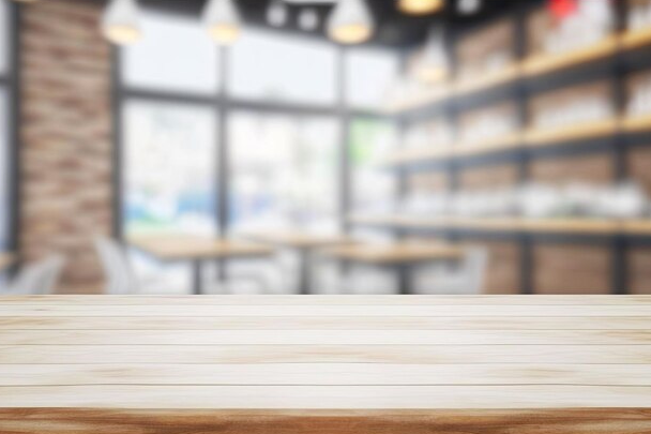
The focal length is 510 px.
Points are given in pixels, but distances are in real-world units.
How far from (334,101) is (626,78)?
3.59m

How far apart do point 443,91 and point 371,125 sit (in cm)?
155

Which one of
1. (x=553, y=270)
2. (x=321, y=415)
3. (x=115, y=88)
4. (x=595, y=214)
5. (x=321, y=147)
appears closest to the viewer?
(x=321, y=415)

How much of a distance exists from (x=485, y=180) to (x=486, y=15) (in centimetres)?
166

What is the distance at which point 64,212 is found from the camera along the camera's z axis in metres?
5.14

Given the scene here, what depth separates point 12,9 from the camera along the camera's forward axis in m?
4.90

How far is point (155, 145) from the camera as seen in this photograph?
5.74 meters

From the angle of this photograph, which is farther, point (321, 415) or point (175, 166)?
point (175, 166)

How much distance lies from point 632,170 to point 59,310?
396 cm

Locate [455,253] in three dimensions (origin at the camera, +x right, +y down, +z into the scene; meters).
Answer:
(0.90, 0.25, 3.51)

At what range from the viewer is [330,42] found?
6.64 meters

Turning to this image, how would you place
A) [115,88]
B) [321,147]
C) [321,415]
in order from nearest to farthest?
[321,415] → [115,88] → [321,147]

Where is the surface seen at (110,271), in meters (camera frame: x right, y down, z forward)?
(-1.43, 0.36, 3.38)

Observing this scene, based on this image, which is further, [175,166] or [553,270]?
[175,166]

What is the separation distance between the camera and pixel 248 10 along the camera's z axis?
219 inches

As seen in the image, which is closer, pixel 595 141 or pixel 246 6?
pixel 595 141

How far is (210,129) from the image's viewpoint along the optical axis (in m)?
5.91

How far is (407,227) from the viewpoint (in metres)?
6.13

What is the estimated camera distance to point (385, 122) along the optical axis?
21.7 ft

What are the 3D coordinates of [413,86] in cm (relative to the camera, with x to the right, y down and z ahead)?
(100, -148, 575)

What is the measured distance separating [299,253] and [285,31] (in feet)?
11.0

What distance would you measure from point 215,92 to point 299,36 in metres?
1.40

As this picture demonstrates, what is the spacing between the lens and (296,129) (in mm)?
6420
